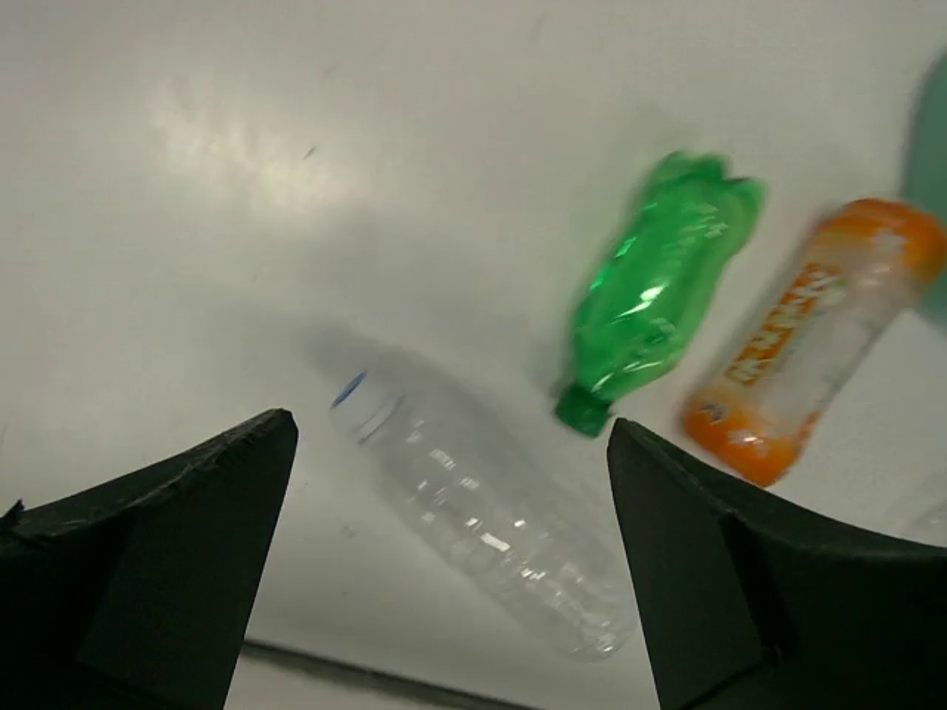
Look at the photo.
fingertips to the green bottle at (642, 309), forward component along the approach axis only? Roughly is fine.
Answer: approx. 13 centimetres
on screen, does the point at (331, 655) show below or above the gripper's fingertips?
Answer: below
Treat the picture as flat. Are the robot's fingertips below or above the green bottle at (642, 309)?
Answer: below
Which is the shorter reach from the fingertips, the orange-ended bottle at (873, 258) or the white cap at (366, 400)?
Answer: the white cap
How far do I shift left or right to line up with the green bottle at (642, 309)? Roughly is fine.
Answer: right: 9 centimetres
